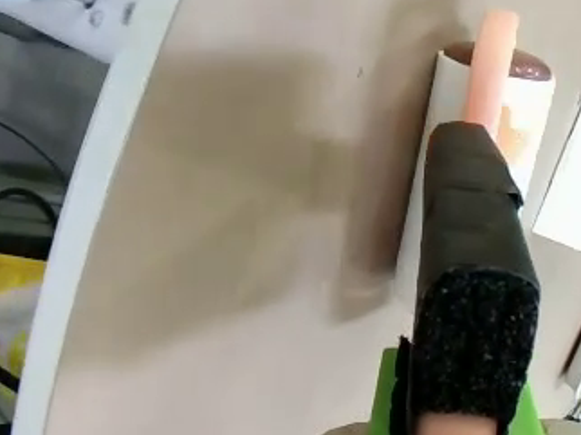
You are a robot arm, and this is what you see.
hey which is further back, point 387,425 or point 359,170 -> point 359,170
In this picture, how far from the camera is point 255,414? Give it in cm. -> 24.3 cm
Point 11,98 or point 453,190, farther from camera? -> point 11,98
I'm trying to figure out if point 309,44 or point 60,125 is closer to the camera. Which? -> point 309,44
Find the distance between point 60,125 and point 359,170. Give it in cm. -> 92.6 cm
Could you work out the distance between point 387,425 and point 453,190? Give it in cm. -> 5.1 cm
